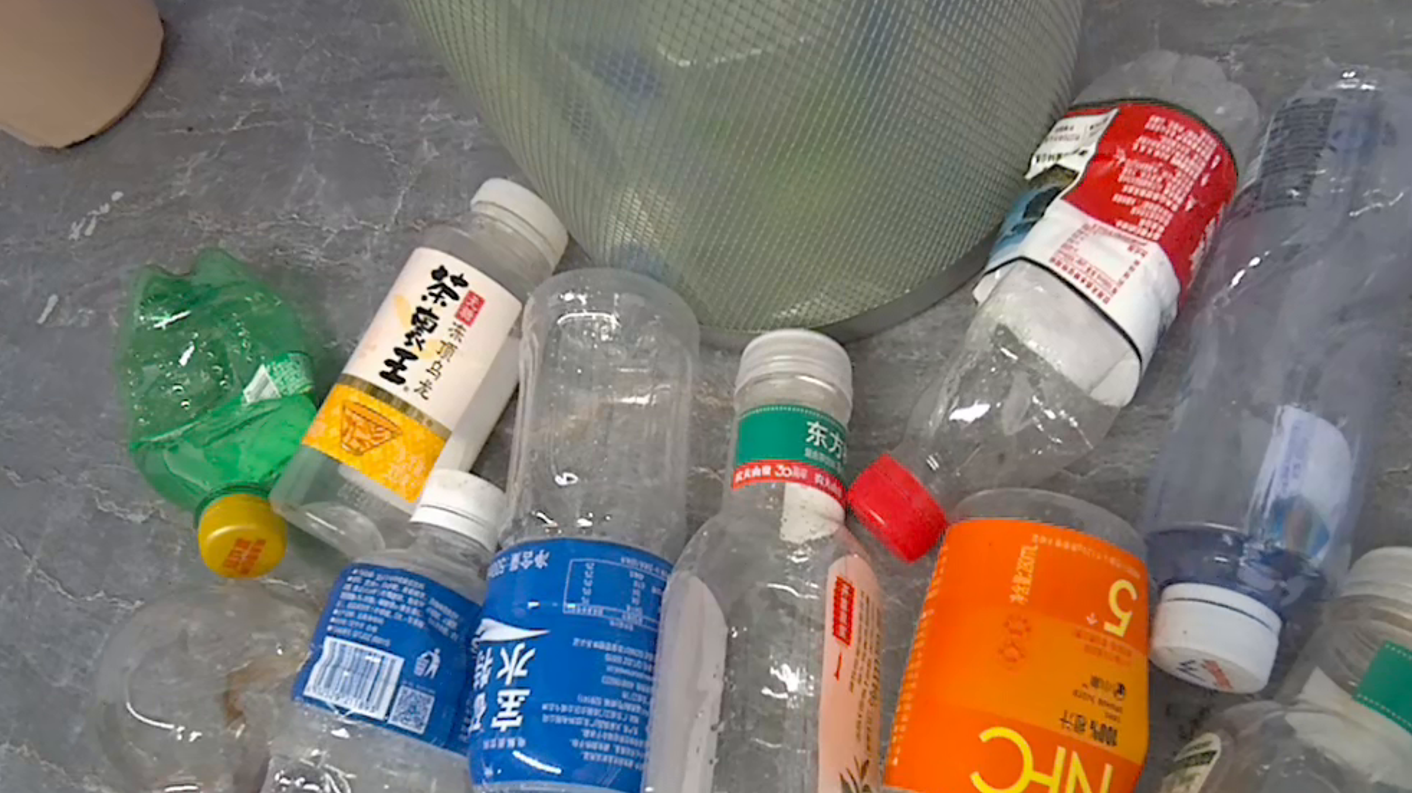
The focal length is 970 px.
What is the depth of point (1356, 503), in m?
0.275
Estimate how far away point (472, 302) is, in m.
0.368
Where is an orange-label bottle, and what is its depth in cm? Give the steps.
Location: (1023, 721)
Edges: (913, 647), (1146, 705)
Apparent size = sqrt((1146 - 913)**2 + (705 - 647)**2) = 240 px
Physical size ~ 6.3 cm
Depth = focal length * physical size / apparent size = 970 * 6.3 / 240 = 25.5 cm
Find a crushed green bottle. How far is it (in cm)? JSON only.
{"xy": [217, 349], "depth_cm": 42.5}
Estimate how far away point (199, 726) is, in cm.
32.4
